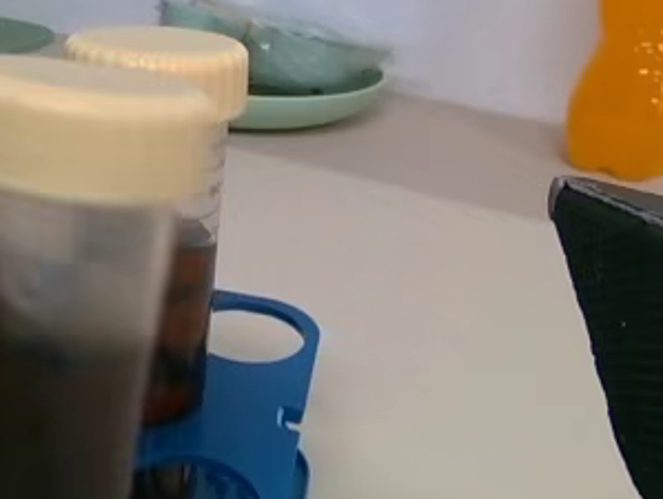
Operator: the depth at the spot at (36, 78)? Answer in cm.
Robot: 10.0
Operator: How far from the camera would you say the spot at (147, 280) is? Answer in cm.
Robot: 11.1
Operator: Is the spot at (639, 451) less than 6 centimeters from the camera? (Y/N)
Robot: N
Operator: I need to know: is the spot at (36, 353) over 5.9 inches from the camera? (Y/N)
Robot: N
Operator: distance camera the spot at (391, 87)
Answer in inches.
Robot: 26.0
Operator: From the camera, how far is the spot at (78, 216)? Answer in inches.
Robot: 4.0
